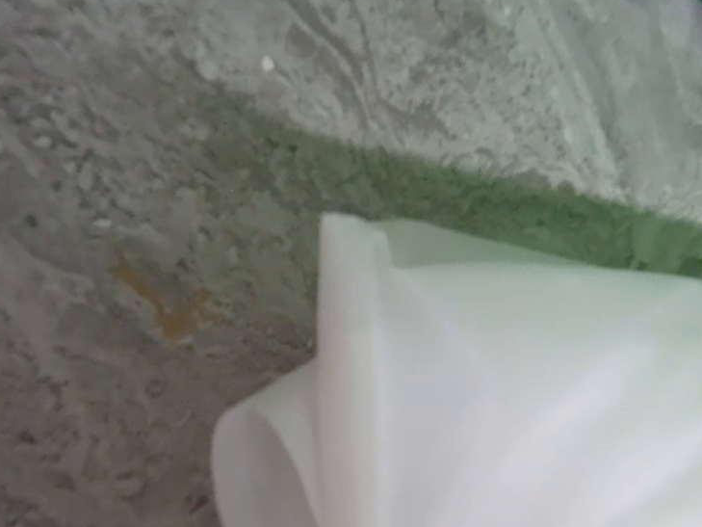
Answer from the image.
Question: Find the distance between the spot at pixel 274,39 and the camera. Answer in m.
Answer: 0.096

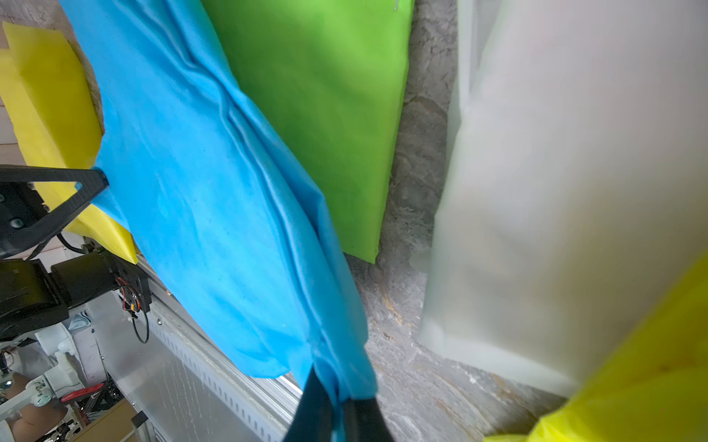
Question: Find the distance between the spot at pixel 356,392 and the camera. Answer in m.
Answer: 0.067

